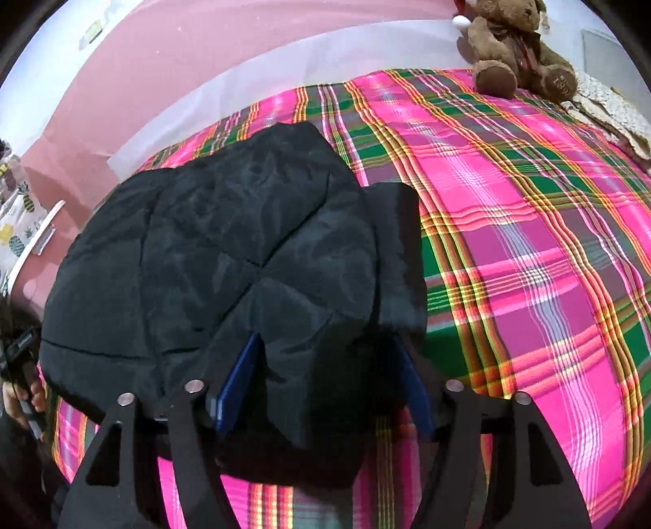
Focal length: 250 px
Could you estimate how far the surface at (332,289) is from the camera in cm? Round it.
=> 12cm
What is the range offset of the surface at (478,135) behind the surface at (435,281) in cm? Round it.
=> 11cm
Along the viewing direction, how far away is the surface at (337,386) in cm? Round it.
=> 10cm
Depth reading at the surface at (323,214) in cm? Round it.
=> 14cm
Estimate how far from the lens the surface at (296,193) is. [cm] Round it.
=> 15cm
